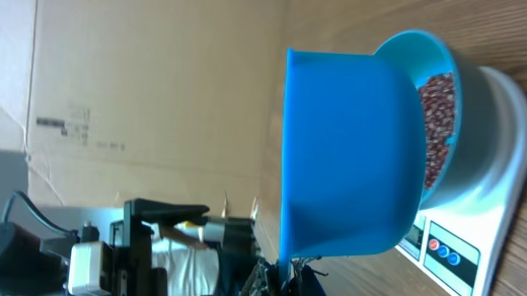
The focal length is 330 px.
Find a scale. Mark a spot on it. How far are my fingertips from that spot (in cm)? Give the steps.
Where the fingertips would meet: at (291, 280), depth ≈ 9.5 cm
Scale: at (451, 243), depth ≈ 32.3 cm
Forward = object depth − fingertip depth = 32.3 − 9.5 = 22.8 cm
Right of the fingertips ≈ 15.8 cm
Down from the fingertips ≈ 4.8 cm
Distance = √(forward² + right² + down²) = √(22.8² + 15.8² + 4.8²) = 28.2 cm
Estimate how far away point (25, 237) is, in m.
0.319
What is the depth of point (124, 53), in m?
0.898
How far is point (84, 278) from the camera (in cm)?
27.8
